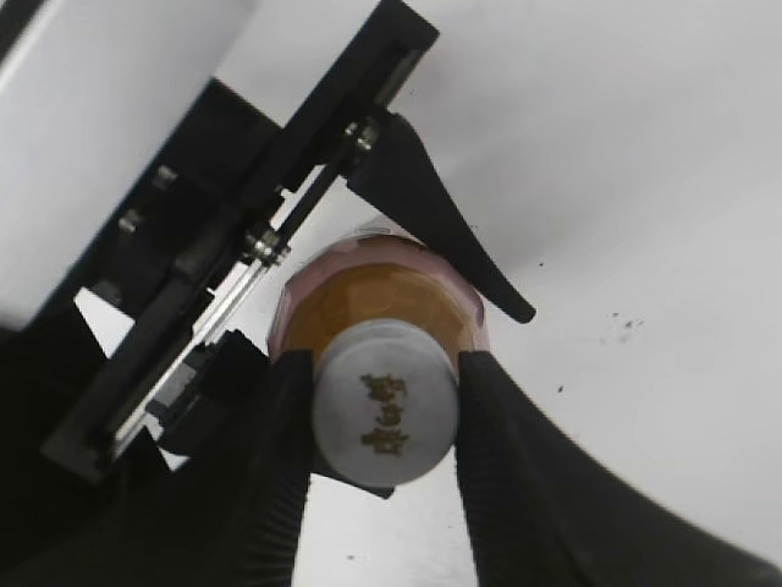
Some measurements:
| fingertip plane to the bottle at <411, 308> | 2.2 centimeters |
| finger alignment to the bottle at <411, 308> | 0.6 centimeters to the right / 0.8 centimeters up |
